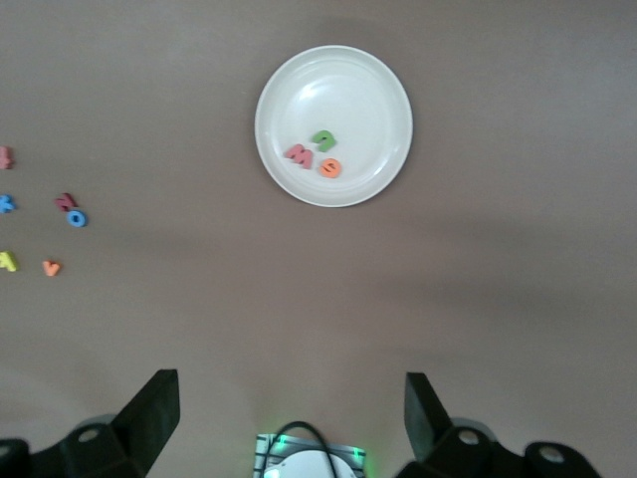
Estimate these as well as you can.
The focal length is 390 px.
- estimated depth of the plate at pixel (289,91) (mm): 491
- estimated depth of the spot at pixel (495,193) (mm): 519
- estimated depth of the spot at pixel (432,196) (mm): 527
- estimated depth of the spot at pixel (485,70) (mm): 474
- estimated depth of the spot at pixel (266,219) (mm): 557
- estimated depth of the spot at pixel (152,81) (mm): 508
